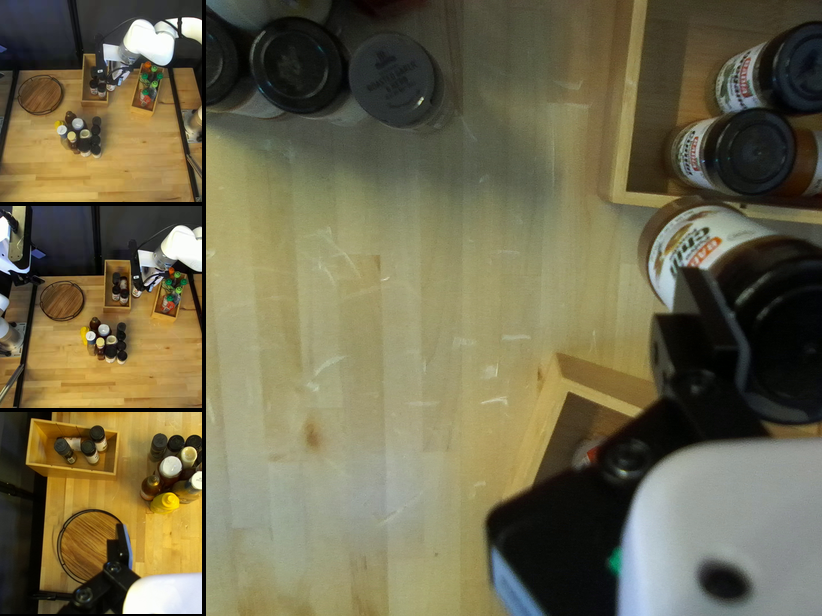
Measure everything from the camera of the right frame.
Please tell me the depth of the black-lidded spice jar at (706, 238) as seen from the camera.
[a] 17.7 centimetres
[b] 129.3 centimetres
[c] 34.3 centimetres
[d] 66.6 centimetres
a
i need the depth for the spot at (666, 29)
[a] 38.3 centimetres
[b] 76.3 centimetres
a
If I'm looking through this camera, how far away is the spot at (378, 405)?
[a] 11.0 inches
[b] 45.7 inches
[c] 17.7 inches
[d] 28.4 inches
c
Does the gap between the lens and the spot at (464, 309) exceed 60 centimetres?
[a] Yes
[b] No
b
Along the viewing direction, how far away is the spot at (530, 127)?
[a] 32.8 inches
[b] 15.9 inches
b
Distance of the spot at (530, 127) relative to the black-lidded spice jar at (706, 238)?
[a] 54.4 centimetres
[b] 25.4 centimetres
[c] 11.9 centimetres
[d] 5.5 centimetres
b
